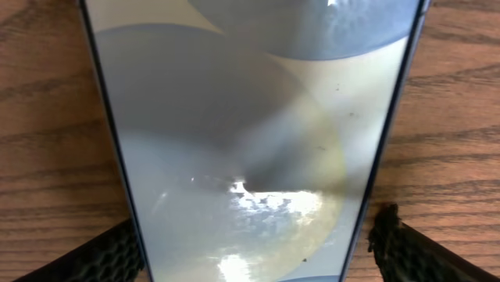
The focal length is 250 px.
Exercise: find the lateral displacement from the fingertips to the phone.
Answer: 1 mm right
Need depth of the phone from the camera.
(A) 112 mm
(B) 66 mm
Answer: (B) 66 mm
